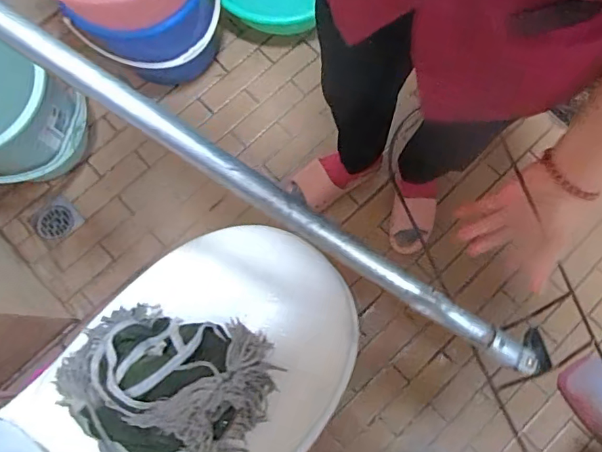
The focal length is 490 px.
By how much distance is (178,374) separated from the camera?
22.18 inches

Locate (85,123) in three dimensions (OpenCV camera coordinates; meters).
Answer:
(-0.476, -0.229, 1.151)

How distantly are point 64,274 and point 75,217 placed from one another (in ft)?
0.466

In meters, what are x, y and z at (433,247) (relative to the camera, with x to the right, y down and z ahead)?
(0.314, 0.051, 1.116)

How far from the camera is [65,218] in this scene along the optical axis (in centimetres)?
119.6

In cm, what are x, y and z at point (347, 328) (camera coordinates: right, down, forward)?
(6.9, 14.7, 69.7)

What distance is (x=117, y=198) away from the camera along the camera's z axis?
1.204 meters

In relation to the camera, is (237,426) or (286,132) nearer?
(237,426)

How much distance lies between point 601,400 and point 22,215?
50.77 inches

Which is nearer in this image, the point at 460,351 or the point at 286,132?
the point at 460,351

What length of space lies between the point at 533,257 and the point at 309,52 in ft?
2.456

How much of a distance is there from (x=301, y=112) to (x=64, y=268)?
25.40 inches

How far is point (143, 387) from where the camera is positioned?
1.842 feet

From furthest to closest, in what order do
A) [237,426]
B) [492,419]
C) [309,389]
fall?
[492,419] > [309,389] > [237,426]

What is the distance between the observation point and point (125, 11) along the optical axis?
42.46 inches

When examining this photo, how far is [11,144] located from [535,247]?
3.730 ft

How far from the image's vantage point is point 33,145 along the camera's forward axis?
3.455ft

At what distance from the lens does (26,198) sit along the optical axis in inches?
47.43

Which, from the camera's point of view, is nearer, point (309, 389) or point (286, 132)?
point (309, 389)

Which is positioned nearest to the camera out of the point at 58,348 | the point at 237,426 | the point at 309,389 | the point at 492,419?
the point at 237,426

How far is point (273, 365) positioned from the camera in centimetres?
66.5

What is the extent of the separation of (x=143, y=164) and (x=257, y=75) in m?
0.357

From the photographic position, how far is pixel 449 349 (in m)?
1.060
